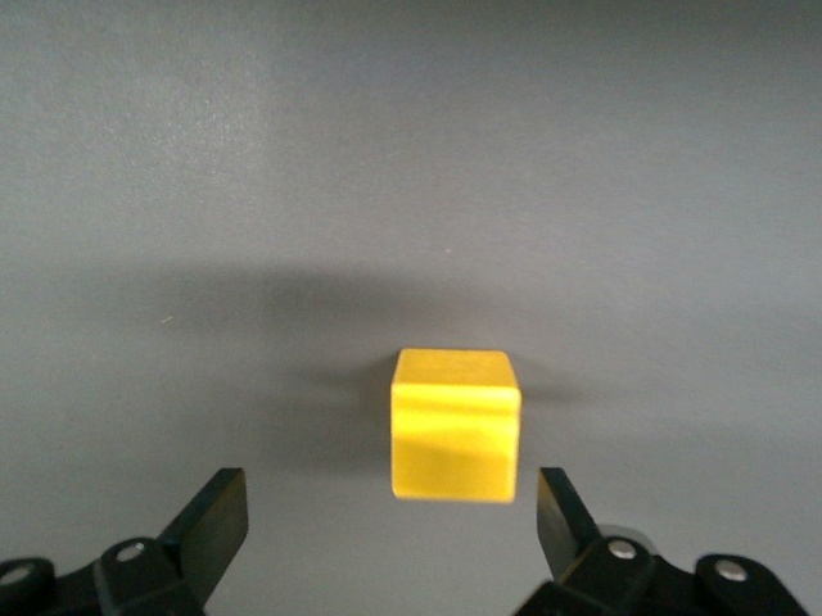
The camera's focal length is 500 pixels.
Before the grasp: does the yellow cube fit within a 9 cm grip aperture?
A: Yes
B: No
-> A
